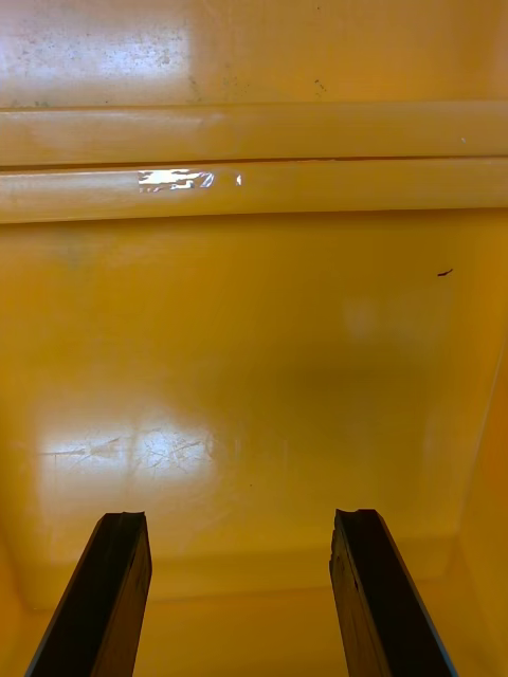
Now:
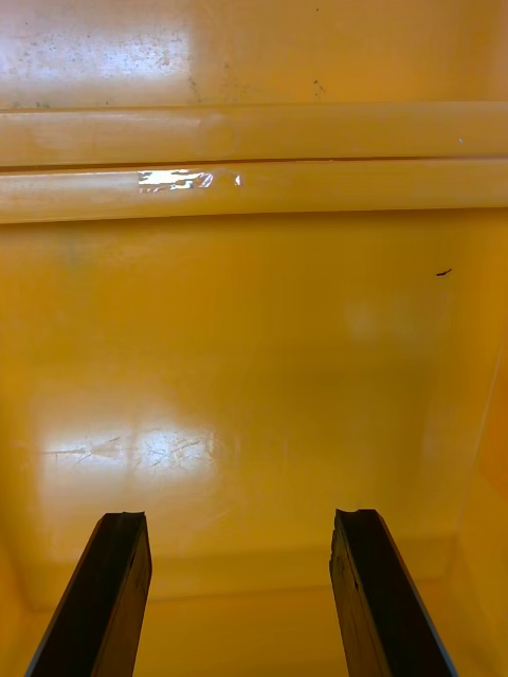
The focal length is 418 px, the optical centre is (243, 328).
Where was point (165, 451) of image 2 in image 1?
[165, 451]
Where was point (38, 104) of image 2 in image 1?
[37, 103]
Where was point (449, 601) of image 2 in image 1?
[449, 602]
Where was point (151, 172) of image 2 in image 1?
[152, 172]
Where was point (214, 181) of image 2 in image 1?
[215, 181]
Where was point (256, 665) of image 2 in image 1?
[256, 667]
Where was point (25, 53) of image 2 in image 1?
[24, 51]
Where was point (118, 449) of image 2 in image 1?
[117, 449]
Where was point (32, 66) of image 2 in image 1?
[30, 64]
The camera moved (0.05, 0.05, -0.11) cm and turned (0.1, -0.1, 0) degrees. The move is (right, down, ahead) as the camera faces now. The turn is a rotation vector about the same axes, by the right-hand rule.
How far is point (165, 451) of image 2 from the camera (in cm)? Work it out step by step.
Same point in image 1: (165, 451)
Lens distortion: small
Without the rotation = (165, 451) rotated by (-0.1, 0.1, 0) degrees = (166, 452)
Shift in x = 166 - 165 = 1 px, too small to triangulate
Depth by eye: about 24.2 cm
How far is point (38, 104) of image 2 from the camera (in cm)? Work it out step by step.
Same point in image 1: (37, 103)
Lens distortion: small
Without the rotation = (37, 103) rotated by (-0.1, 0.1, 0) degrees = (38, 104)
Shift in x = 38 - 38 = 0 px, too small to triangulate
Depth by eye: about 17.1 cm
